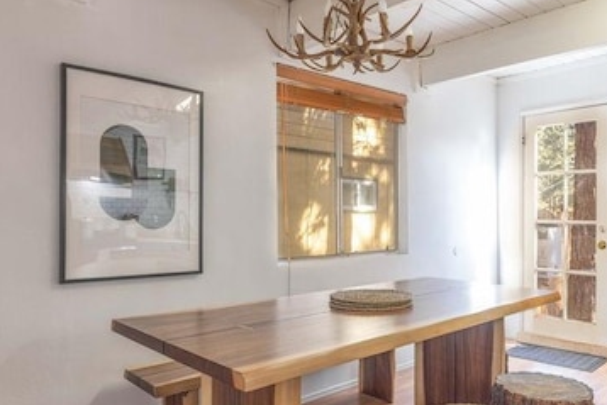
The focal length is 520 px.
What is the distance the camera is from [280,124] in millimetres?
3329

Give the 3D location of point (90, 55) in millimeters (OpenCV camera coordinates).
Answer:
(-960, -677, 2644)

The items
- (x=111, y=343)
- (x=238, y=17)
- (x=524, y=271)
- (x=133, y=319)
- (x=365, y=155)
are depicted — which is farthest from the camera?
(x=524, y=271)

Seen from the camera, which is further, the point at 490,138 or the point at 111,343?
the point at 490,138

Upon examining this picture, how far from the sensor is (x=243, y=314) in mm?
2149

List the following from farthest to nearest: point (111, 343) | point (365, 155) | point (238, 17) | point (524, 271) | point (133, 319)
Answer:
point (524, 271)
point (365, 155)
point (238, 17)
point (111, 343)
point (133, 319)

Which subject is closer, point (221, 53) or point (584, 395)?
point (584, 395)

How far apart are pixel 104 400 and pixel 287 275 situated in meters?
1.18

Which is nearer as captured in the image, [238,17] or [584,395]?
[584,395]

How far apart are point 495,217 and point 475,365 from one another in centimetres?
254

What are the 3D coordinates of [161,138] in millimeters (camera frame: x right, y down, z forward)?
(-694, -320, 2808)

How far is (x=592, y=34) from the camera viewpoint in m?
2.89

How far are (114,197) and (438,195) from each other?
8.36ft

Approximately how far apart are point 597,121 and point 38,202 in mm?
3995

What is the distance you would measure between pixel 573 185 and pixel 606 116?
0.64 m

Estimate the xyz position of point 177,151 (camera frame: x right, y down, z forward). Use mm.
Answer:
(-633, -258, 2861)

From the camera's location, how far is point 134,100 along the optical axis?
8.97 feet

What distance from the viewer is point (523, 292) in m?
2.45

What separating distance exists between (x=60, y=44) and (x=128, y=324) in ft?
4.48

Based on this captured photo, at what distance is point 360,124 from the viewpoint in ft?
12.6

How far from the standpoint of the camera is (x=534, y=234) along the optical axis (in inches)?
179

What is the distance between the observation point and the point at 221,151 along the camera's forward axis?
9.95 ft

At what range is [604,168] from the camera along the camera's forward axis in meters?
4.02
